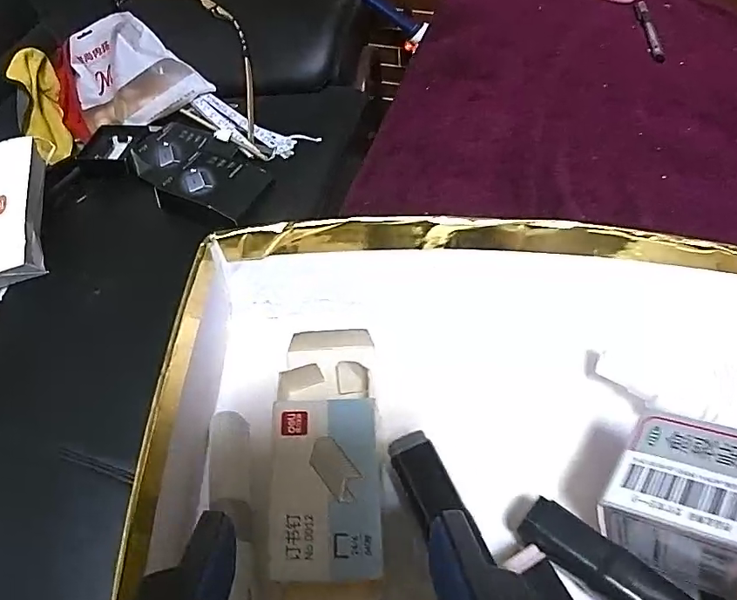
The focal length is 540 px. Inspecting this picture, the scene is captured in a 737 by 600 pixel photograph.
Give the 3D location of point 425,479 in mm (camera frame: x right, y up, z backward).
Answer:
(16, -49, -143)

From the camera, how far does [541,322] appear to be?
17.6cm

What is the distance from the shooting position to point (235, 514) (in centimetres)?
14.0

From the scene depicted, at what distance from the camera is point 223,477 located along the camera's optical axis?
146 mm

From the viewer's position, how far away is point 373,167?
0.263 m

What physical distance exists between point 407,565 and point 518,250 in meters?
0.103

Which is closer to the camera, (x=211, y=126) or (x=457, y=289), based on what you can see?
(x=457, y=289)

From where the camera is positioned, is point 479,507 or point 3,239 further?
point 3,239

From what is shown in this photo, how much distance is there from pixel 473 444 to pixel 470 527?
0.199ft

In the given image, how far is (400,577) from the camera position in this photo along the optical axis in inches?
5.21

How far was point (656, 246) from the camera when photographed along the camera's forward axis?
6.53 inches

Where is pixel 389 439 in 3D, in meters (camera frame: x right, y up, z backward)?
(0.007, -0.042, -0.157)

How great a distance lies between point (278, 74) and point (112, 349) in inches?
23.01

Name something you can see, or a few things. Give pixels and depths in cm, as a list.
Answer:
- pen [650,30]: 38.8 cm
- purple cloth [641,131]: 28.8 cm
- barcode carton [698,497]: 10.8 cm

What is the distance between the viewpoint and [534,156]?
0.863 feet

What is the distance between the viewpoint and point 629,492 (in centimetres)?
12.1

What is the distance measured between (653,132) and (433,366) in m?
0.234
